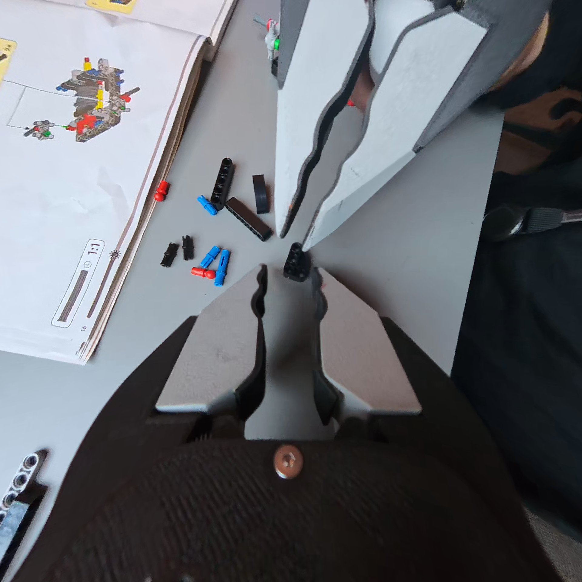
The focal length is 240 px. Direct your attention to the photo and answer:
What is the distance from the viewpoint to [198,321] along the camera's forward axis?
0.091m

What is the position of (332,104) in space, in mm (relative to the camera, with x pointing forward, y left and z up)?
(102, -17, 78)

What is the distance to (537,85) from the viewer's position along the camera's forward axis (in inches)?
7.42

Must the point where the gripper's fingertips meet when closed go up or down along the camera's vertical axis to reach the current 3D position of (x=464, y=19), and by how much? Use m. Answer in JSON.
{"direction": "up", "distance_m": 0.079}

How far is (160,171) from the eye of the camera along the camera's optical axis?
0.174 m

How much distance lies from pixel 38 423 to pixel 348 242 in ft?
0.676

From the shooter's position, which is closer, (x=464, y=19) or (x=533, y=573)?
(x=533, y=573)

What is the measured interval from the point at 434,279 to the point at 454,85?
0.111m

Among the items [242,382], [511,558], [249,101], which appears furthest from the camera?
[249,101]

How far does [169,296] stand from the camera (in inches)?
6.00

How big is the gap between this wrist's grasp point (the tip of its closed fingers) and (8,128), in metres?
0.222

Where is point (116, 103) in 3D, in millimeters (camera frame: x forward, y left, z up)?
(179, 128, 138)

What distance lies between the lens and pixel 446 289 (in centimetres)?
16.8

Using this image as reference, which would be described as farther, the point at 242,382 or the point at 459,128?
the point at 459,128

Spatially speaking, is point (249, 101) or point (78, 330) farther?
point (249, 101)

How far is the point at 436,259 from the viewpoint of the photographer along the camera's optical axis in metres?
0.174

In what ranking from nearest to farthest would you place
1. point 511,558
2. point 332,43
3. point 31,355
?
1. point 511,558
2. point 332,43
3. point 31,355

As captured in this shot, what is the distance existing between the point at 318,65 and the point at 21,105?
22.3 cm

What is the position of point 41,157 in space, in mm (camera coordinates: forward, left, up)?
(167, 171, 91)

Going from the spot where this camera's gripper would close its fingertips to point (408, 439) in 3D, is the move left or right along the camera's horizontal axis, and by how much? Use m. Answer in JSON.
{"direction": "right", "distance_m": 0.028}

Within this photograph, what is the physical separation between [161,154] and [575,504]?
40.3 centimetres

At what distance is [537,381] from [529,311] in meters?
0.050

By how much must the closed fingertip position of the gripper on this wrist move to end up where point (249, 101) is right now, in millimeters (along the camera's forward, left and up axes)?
(49, 34, 142)

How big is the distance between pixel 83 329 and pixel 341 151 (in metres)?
0.214

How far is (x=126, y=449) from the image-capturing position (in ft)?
0.181

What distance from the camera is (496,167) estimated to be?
1023mm

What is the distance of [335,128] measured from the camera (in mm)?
201
